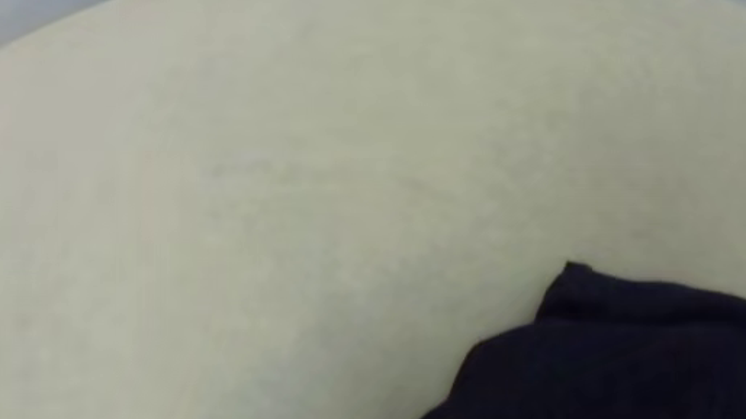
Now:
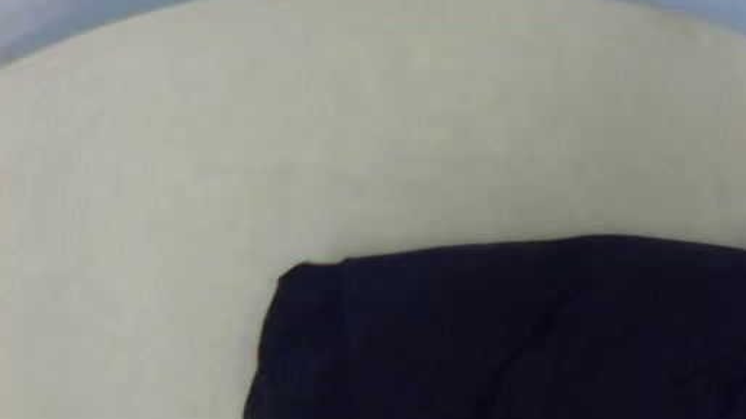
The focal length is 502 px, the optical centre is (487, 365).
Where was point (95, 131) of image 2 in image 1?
[90, 115]
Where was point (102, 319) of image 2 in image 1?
[70, 369]
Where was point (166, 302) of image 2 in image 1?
[152, 354]
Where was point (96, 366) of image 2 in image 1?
out of view
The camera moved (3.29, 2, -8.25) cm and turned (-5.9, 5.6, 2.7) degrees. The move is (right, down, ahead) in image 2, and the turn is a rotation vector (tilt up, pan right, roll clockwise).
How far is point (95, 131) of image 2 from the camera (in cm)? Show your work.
Match in image 1: (90, 115)
Lens distortion: too large to triangulate
Depth ≈ 20.6 cm
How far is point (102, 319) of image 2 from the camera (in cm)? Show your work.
Match in image 1: (70, 369)
Lens distortion: too large to triangulate
Depth ≈ 20.8 cm
